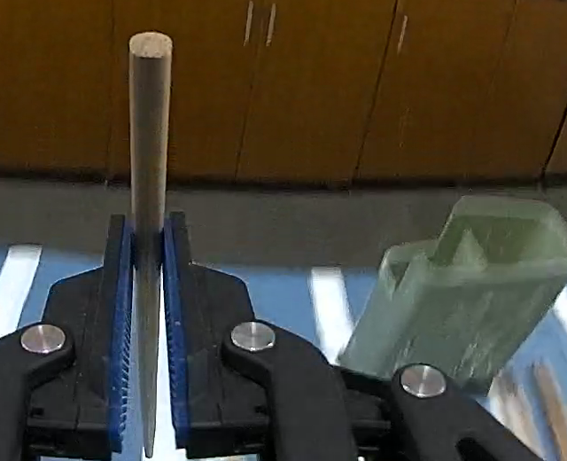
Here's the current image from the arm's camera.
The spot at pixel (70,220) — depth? Roughly 143 centimetres from the viewpoint.
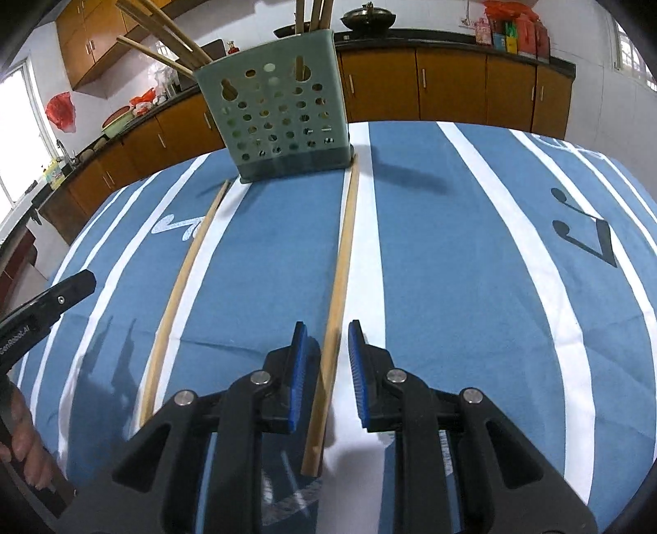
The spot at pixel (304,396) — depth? Roughly 11 centimetres from the viewpoint.
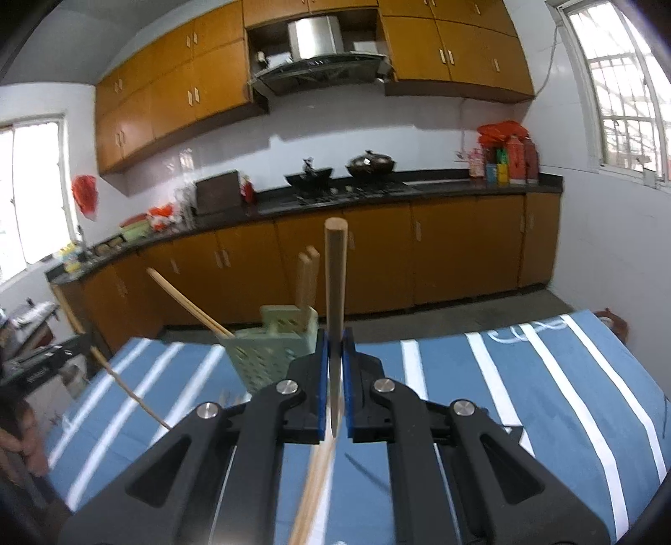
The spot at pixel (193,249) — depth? Roughly 150 centimetres from the viewpoint.
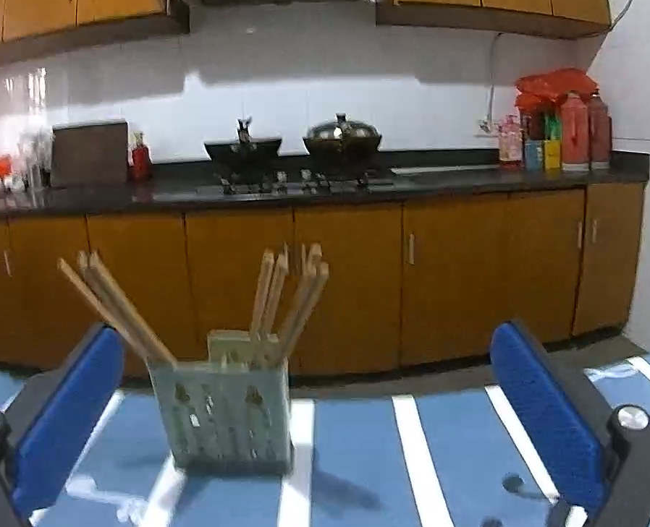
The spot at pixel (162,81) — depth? Roughly 189 centimetres from the viewpoint.
